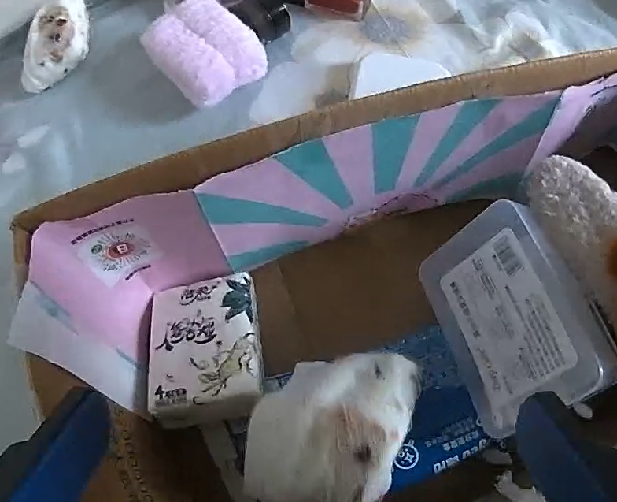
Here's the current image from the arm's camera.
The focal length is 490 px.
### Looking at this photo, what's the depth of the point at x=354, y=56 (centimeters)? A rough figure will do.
About 29 cm.

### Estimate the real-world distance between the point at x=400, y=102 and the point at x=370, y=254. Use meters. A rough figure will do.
0.09 m or so.

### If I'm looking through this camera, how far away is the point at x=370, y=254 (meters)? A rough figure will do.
0.24 m, roughly.

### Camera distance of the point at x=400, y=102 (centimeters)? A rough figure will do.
Around 16 cm.

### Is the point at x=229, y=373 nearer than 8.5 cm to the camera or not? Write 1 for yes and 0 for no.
0

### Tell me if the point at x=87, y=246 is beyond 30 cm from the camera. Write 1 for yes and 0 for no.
0

